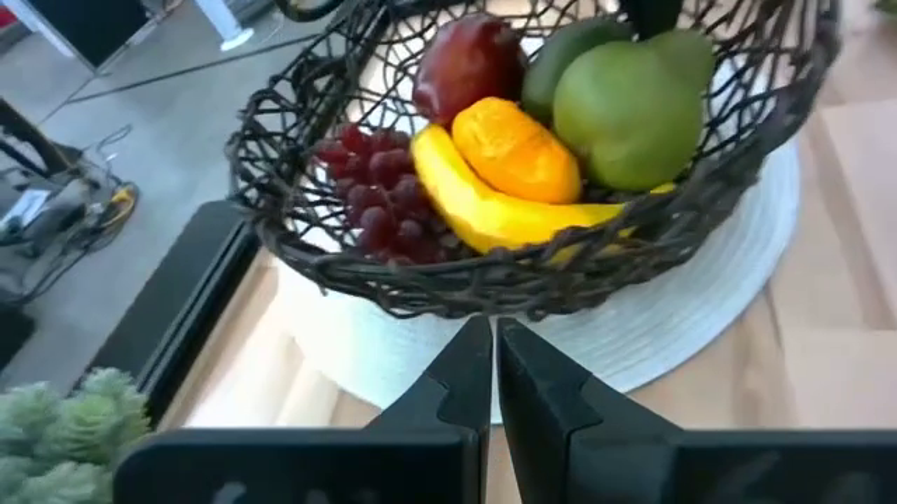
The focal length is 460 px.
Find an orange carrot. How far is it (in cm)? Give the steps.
Position in the image: (516, 147)
Edge pixels: (493, 188), (541, 126)
Size in the image = sqrt((541 - 493)^2 + (188 - 126)^2) = 78 px
Physical size: about 4.5 cm
Depth = focal length * physical size / size in the image = 460 * 4.5 / 78 = 26.5 cm
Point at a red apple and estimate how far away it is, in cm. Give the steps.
Position in the image: (468, 65)
Edge pixels: (413, 88), (518, 45)
Size in the image = sqrt((518 - 413)^2 + (88 - 45)^2) = 113 px
Physical size: about 8.0 cm
Depth = focal length * physical size / size in the image = 460 * 8.0 / 113 = 32.6 cm
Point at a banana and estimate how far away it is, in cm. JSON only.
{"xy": [491, 210], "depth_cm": 24.4}
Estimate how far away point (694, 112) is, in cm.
22.0
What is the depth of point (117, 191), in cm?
258.7
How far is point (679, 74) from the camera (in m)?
0.221
